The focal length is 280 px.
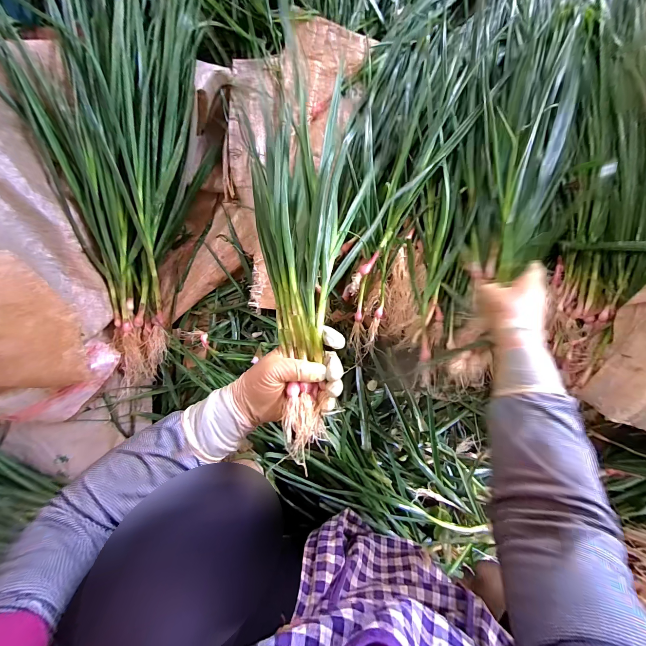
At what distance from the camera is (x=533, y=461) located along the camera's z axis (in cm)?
27.8

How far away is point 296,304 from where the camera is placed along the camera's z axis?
30.8cm

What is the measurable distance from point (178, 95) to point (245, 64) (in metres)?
0.138

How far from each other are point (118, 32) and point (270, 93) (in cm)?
23.6

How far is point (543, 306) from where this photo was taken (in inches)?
14.58

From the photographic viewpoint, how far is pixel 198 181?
1.831 feet

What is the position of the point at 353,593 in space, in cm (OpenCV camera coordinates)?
(3.4, 29.6, 31.2)

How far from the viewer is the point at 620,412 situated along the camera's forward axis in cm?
38.5

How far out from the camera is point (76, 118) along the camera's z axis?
0.436 meters

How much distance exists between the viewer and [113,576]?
0.691ft

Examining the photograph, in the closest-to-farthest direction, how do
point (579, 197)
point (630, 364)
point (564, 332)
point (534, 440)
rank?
point (534, 440) < point (630, 364) < point (579, 197) < point (564, 332)

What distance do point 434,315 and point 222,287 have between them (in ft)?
1.330

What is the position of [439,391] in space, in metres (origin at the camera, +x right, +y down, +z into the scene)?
(0.204, 0.120, 0.500)

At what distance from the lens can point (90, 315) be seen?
510mm

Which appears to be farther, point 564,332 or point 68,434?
point 68,434

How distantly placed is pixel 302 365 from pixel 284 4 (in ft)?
2.042

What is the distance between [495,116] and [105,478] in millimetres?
623

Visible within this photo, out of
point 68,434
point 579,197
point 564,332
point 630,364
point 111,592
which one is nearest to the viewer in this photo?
point 111,592

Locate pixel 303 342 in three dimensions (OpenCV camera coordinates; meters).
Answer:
(-0.020, 0.020, 0.300)

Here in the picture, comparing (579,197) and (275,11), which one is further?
(275,11)

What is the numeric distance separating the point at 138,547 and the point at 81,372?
0.308 m

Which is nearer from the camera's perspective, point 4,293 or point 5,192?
point 4,293

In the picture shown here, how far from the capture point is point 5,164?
0.428m
